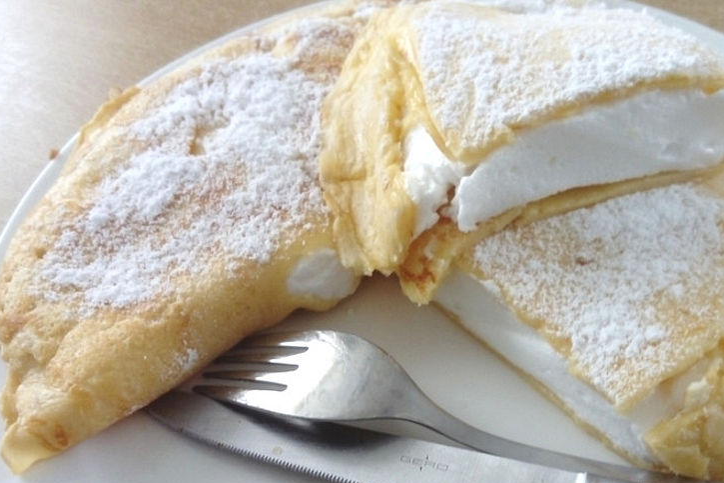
The metal fork is roughly 26 mm across.
Looking through the camera, the folded pancake seen at (657,318) is about 348 mm away.
Along the camera's viewing axis, the fork tine seen at (245,397) is 367 mm out.
